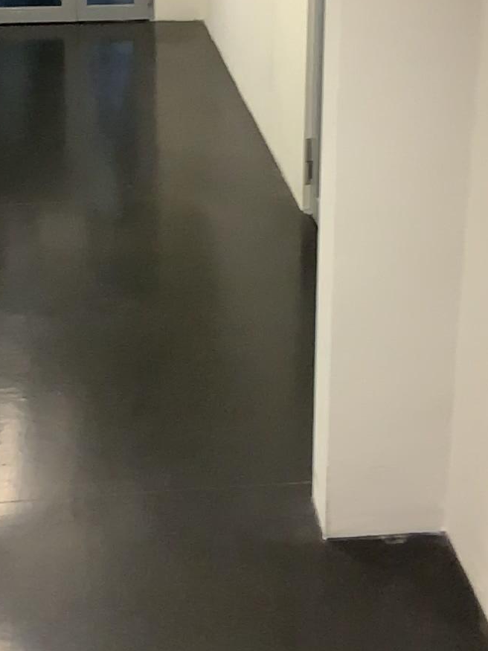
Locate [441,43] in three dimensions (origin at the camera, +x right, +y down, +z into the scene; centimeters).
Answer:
(36, -52, 214)

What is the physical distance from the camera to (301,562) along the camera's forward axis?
8.26 feet

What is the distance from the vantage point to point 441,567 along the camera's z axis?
2512 mm

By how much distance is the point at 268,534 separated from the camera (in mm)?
2597

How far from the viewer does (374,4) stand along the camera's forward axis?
2.08 m

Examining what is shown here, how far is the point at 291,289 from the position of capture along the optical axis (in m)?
3.69

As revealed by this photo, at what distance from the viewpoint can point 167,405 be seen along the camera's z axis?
10.1 ft

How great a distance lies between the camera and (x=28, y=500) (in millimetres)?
2689

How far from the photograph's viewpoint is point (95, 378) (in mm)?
3195

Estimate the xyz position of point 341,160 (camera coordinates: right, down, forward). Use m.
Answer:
(0.18, -0.31, 2.22)

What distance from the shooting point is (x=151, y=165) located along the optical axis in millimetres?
4735

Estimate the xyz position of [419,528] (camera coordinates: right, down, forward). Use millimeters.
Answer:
(370, 425, 2596)
